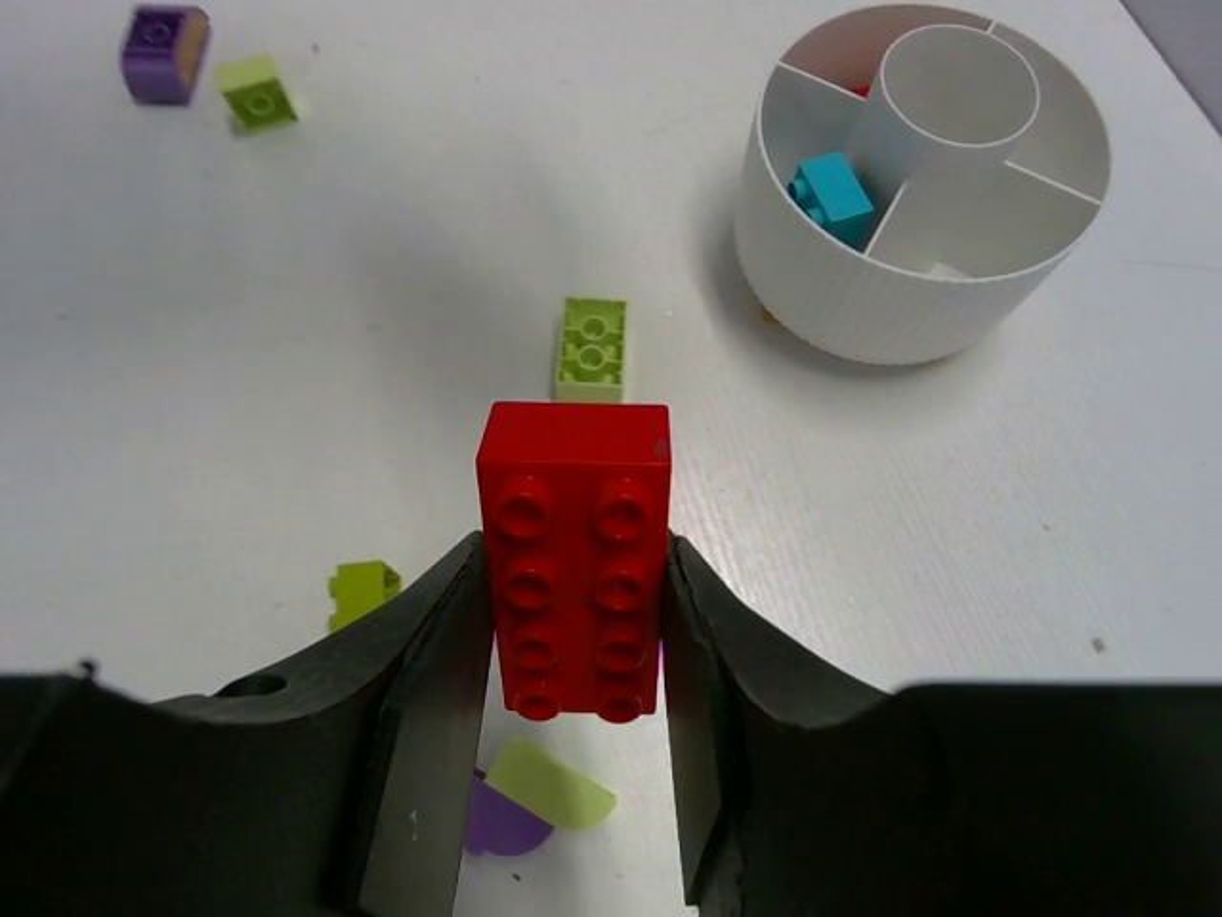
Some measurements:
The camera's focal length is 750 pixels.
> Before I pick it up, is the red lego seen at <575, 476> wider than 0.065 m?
no
